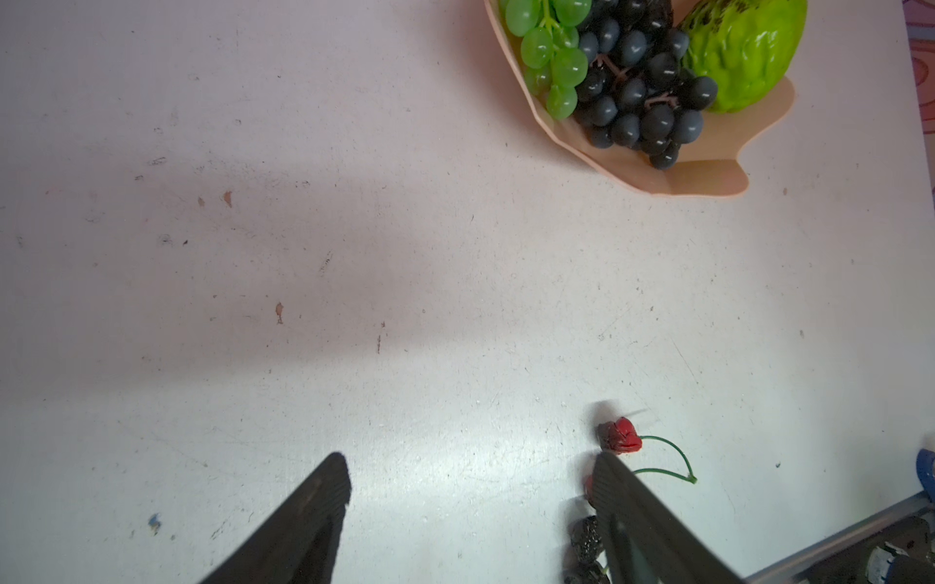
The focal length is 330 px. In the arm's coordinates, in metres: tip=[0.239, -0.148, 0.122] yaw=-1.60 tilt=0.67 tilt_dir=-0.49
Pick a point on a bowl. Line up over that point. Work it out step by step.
Bowl: pixel (706, 173)
Spot straight below the gripper: (404, 399)
Error right in the image ~ 0.197 m
Error up in the image ~ 0.139 m
Image right, in the arm's axes = (cos(yaw), sin(yaw)) = (cos(-1.60), sin(-1.60)) = (-0.029, -1.000)
Image up, in the arm's axes = (-sin(yaw), cos(yaw)) = (1.000, -0.029)
Move = error right * image right + error up * image up = 0.197 * (-0.029, -1.000) + 0.139 * (1.000, -0.029) = (0.133, -0.201) m
Goal = tip + move = (0.239, -0.148) + (0.133, -0.201) = (0.372, -0.349) m
Length of the move = sqrt(0.133**2 + (-0.201)**2) = 0.241 m
Already lined up (within 0.02 m)? 0.241 >= 0.02, so no
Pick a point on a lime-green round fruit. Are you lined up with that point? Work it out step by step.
Lime-green round fruit: pixel (745, 35)
Spot straight below the gripper: (404, 399)
Error right in the image ~ 0.185 m
Error up in the image ~ 0.203 m
Image right, in the arm's axes = (cos(yaw), sin(yaw)) = (cos(-1.60), sin(-1.60)) = (-0.029, -1.000)
Image up, in the arm's axes = (-sin(yaw), cos(yaw)) = (1.000, -0.029)
Move = error right * image right + error up * image up = 0.185 * (-0.029, -1.000) + 0.203 * (1.000, -0.029) = (0.198, -0.191) m
Goal = tip + move = (0.239, -0.148) + (0.198, -0.191) = (0.437, -0.339) m
Length of the move = sqrt(0.198**2 + (-0.191)**2) = 0.275 m
Lined up (within 0.02 m)? 0.275 >= 0.02, so no
